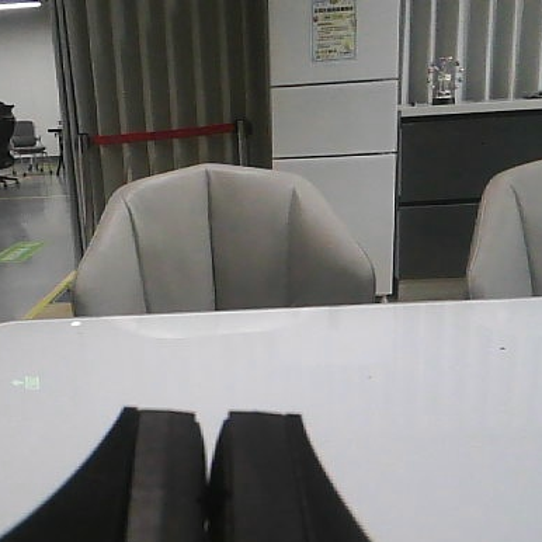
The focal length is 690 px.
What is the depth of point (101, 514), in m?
0.083
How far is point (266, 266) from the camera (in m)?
1.179
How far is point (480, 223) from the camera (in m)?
1.054
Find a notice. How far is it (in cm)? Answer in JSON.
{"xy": [334, 28], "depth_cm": 309.9}
